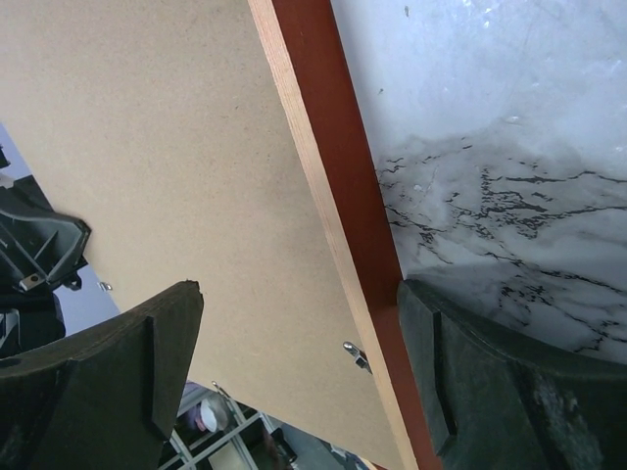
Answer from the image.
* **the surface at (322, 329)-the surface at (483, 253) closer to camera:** The surface at (483, 253)
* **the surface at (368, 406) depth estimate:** 0.205 metres
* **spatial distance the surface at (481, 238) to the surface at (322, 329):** 0.105 metres
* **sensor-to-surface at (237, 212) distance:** 0.187 metres
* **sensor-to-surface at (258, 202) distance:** 0.173 metres
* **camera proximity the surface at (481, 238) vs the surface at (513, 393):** The surface at (513, 393)
